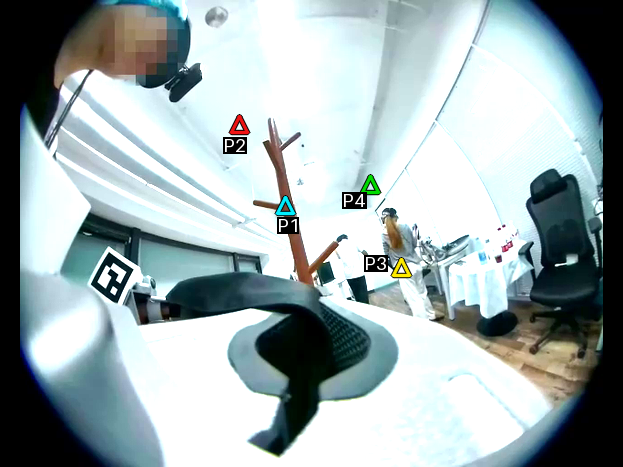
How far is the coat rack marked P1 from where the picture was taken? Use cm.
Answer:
35 centimeters.
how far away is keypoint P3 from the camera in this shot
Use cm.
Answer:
149 centimeters.
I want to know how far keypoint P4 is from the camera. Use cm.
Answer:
401 centimeters.
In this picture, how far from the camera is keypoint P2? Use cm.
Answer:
164 centimeters.
